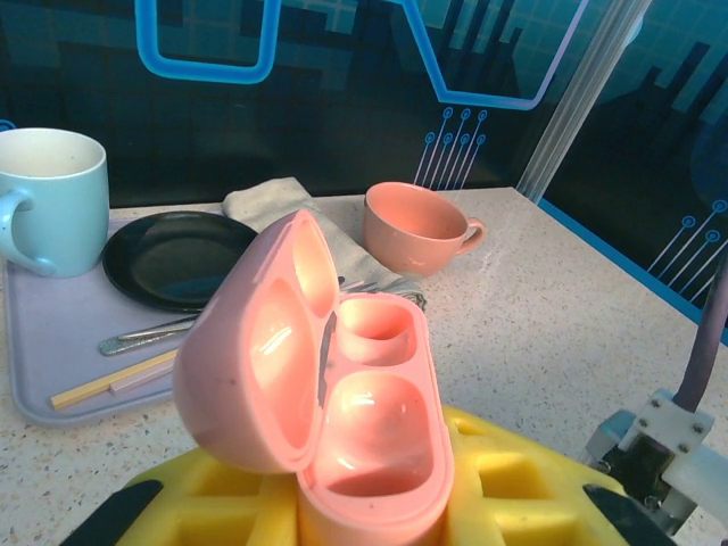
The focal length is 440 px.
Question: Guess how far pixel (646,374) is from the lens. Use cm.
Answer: 48.4 centimetres, roughly.

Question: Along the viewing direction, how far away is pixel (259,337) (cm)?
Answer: Approximately 6.0 centimetres.

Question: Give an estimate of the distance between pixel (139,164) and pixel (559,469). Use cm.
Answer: Estimated: 50.2 centimetres.

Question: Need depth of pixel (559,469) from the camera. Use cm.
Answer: Approximately 6.8 centimetres.

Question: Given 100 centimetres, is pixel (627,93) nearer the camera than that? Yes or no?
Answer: yes

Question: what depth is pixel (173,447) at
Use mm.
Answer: Depth: 294 millimetres.

